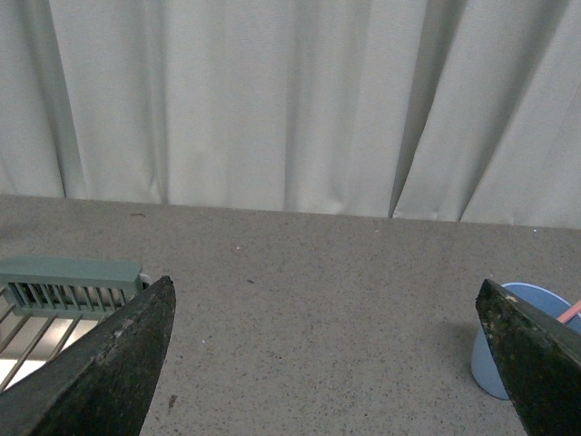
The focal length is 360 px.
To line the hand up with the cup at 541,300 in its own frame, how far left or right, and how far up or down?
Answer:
Move 24.1 centimeters to the right and 17.8 centimeters down.
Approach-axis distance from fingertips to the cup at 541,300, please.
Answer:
19.3 centimeters along the approach axis.
